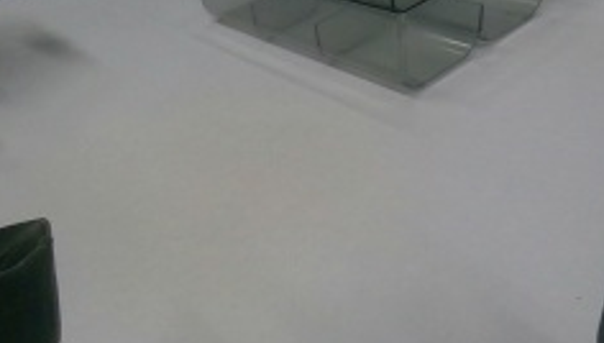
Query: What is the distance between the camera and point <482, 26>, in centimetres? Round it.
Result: 30 cm
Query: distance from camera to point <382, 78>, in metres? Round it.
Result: 0.29 m
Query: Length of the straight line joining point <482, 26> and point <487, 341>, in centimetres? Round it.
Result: 19 cm
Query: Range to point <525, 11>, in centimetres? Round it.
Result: 32 cm
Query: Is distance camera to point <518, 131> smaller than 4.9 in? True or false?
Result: false
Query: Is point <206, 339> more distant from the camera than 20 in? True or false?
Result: false
